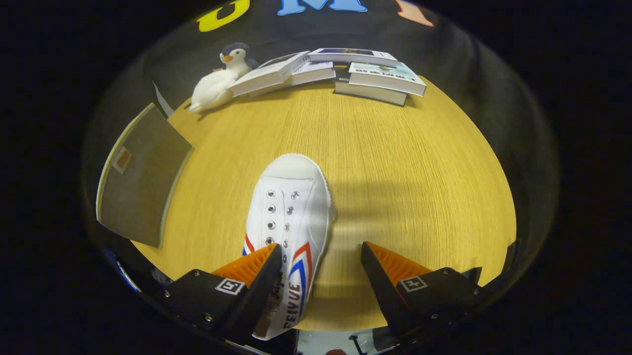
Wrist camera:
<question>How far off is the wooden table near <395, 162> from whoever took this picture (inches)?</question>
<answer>8.2</answer>
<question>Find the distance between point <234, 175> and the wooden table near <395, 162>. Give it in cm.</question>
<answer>24.5</answer>
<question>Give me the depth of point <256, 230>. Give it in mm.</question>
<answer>141</answer>
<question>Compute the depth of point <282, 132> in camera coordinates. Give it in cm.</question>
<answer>26.4</answer>
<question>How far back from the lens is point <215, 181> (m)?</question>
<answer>0.239</answer>
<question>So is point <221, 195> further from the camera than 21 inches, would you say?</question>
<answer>No.</answer>
